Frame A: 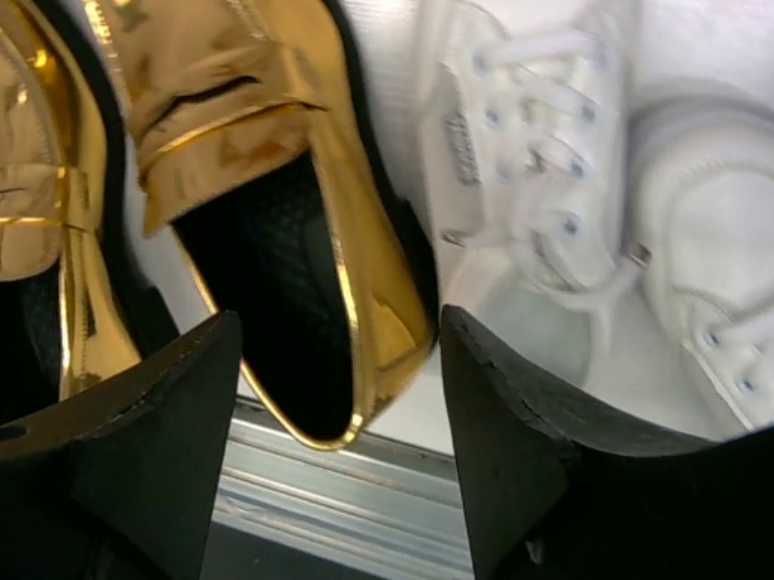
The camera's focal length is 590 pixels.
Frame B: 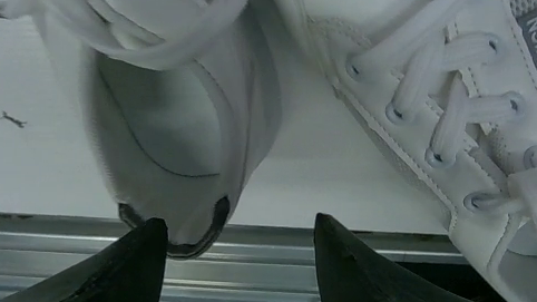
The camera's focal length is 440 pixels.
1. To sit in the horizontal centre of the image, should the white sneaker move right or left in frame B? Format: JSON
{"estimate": "right"}
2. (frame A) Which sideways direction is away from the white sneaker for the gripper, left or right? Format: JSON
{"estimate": "left"}
